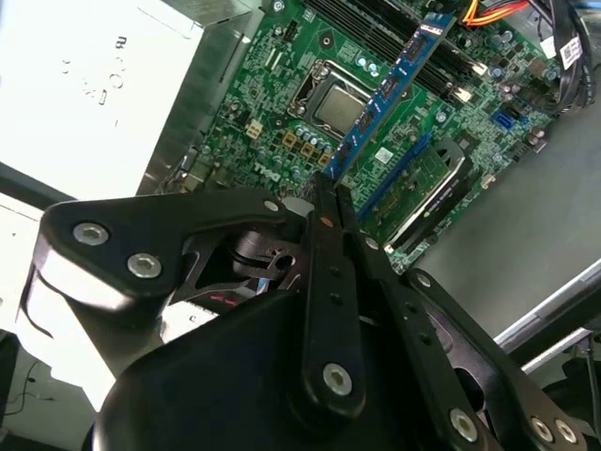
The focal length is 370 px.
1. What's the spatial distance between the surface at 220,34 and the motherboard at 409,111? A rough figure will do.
~7 inches
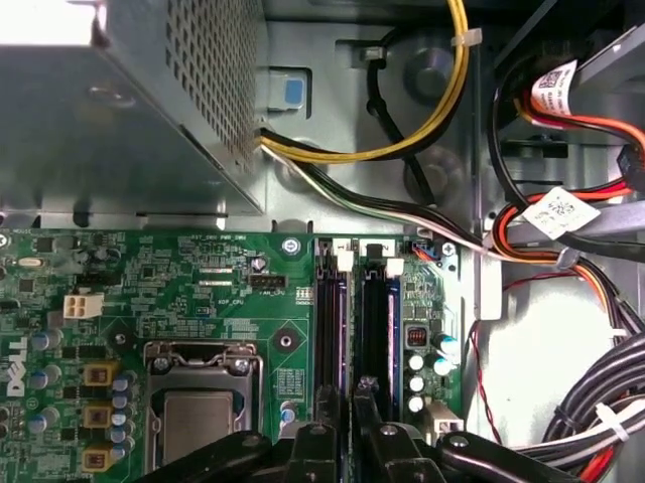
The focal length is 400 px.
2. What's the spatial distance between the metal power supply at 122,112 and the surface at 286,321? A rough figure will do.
~5 inches
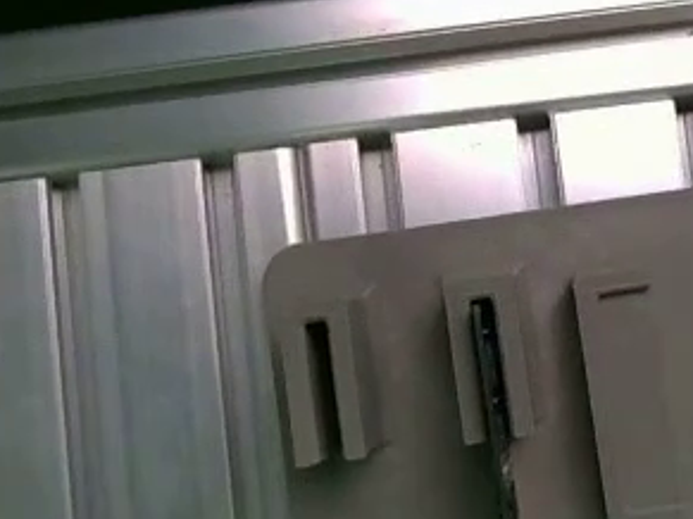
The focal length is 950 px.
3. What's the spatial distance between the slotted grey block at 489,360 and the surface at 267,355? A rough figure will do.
~2 inches
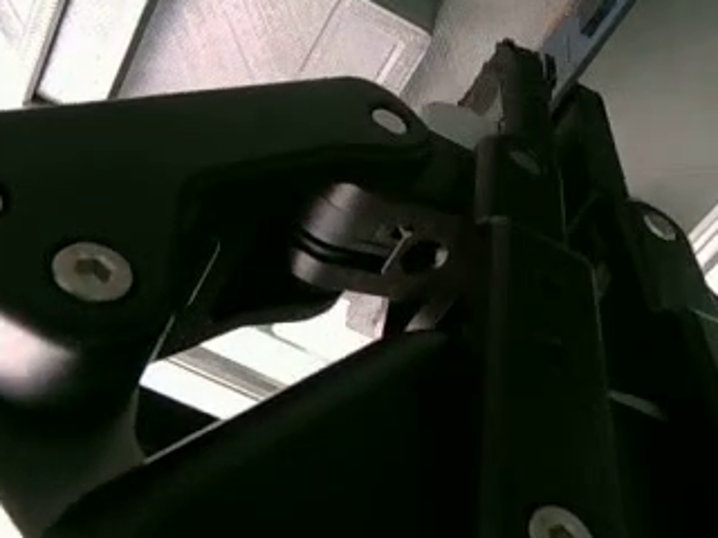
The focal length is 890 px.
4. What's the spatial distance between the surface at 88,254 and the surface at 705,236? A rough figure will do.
~6 inches
